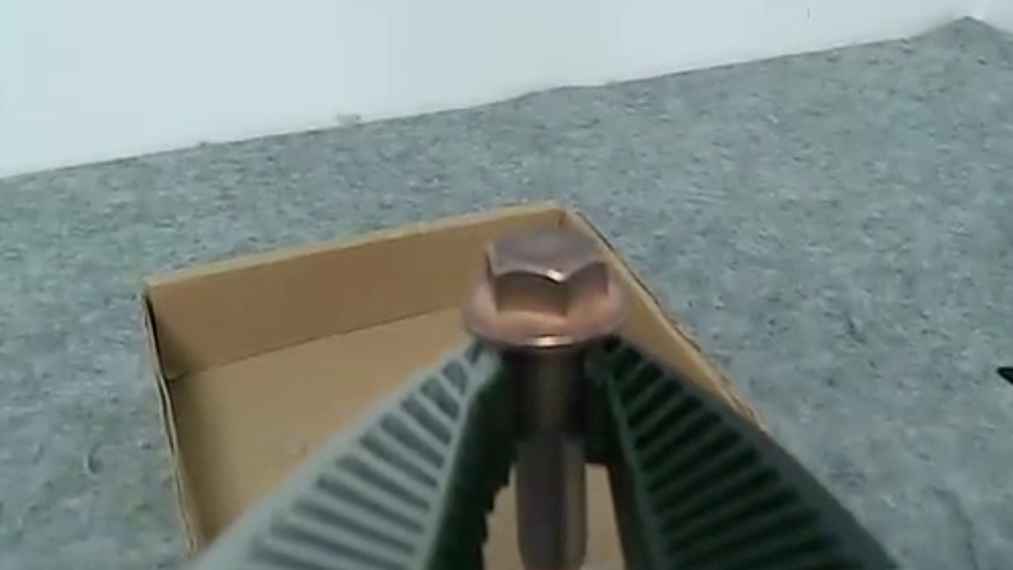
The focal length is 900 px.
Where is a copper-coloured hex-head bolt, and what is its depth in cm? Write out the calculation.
Position in the image: (544, 297)
Edge pixels: (537, 231), (544, 347)
Size in the image = √((544 − 537)² + (347 − 231)²) = 116 px
Real size ≈ 1.5 cm
Depth = focal length × real size / size in the image = 900 × 1.5 / 116 = 11.6 cm
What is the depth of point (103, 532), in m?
0.27
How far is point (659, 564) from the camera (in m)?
0.08
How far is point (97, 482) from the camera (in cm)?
28.8
